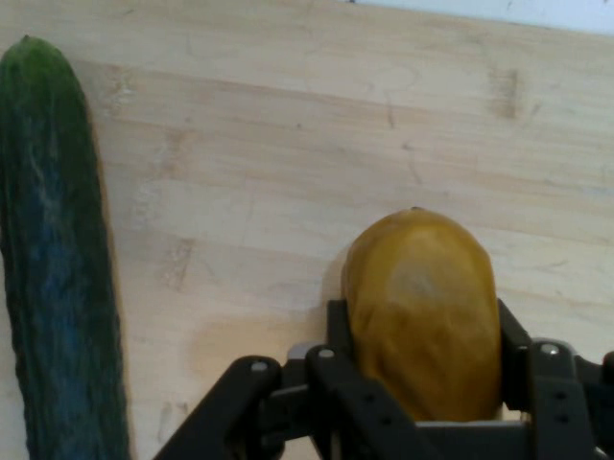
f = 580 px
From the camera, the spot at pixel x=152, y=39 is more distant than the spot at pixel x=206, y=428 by 0.16 meters.
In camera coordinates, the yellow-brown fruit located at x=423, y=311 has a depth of 0.15 meters.
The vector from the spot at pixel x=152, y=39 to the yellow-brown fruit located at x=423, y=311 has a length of 0.19 meters.
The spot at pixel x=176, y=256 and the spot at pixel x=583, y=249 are 0.17 meters apart.
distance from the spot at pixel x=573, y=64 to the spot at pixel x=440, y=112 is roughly 0.06 meters
